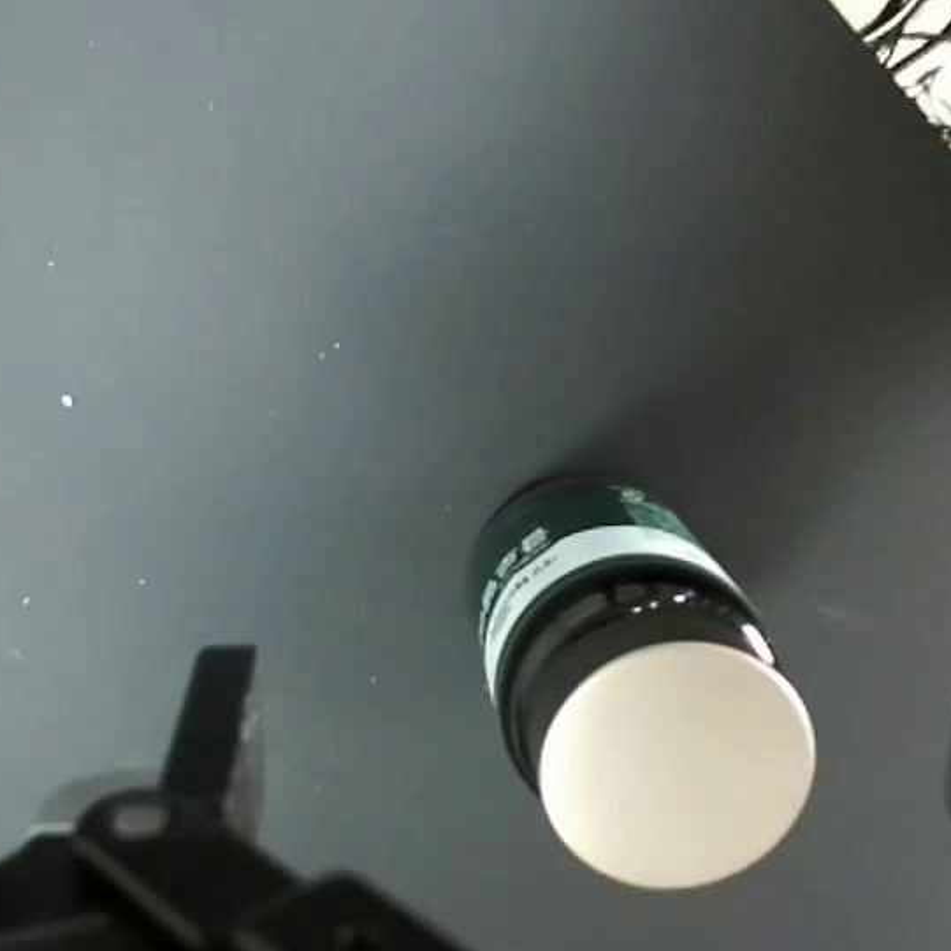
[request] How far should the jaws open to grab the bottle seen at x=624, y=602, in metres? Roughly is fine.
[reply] 0.06 m
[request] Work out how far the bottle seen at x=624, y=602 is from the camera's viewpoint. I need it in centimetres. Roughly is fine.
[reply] 27 cm
